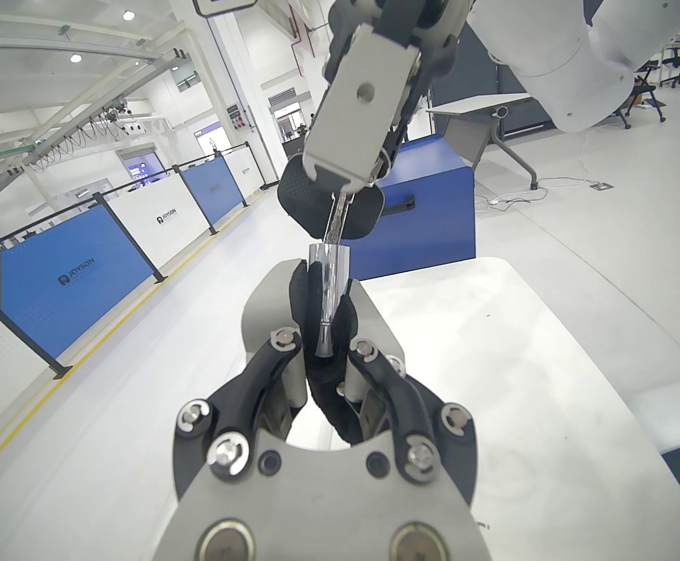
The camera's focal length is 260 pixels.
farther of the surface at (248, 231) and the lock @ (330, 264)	The surface at (248, 231).
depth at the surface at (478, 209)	215 centimeters.
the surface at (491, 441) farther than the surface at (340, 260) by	20 centimeters.
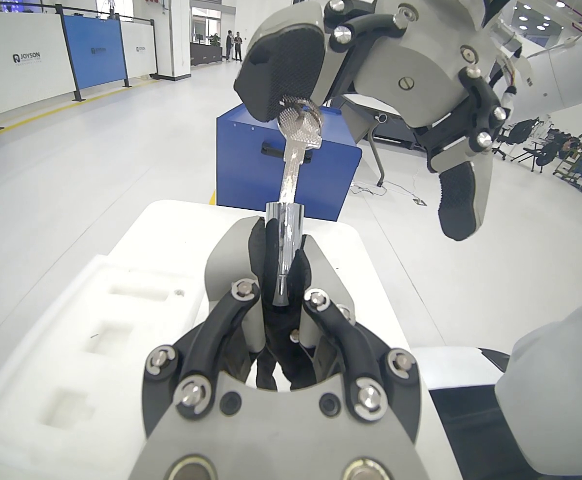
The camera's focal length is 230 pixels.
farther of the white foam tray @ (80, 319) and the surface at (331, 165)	The surface at (331, 165).
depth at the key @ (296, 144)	12 centimeters.
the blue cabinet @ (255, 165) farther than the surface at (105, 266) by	28 centimeters.
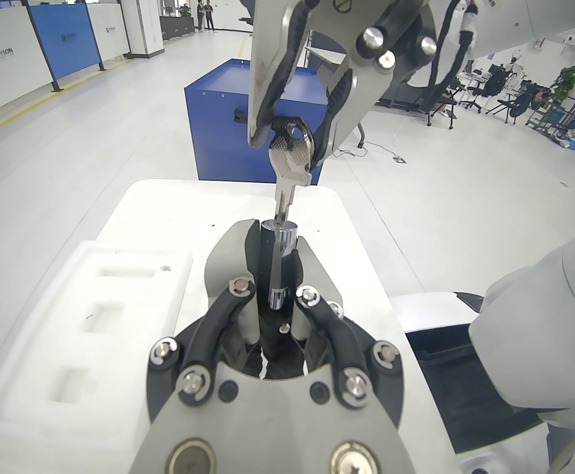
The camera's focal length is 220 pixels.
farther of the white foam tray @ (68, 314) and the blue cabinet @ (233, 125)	The blue cabinet.
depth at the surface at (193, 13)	507 centimeters.
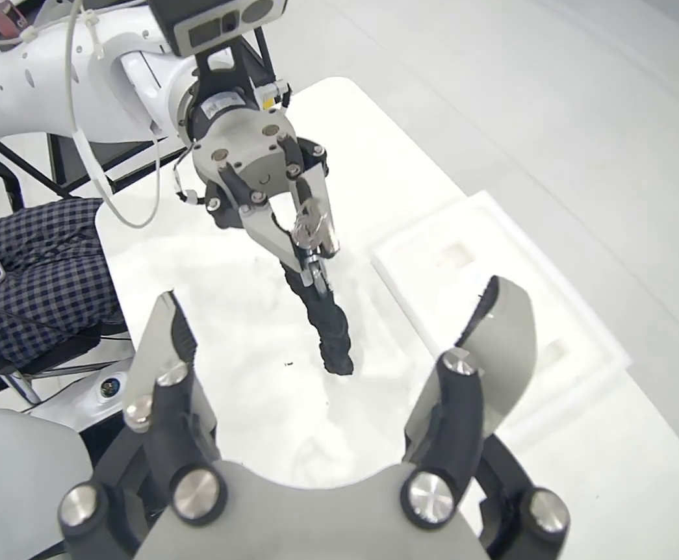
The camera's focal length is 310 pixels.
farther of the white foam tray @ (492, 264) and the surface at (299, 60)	The surface at (299, 60).
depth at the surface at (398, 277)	45 centimeters.
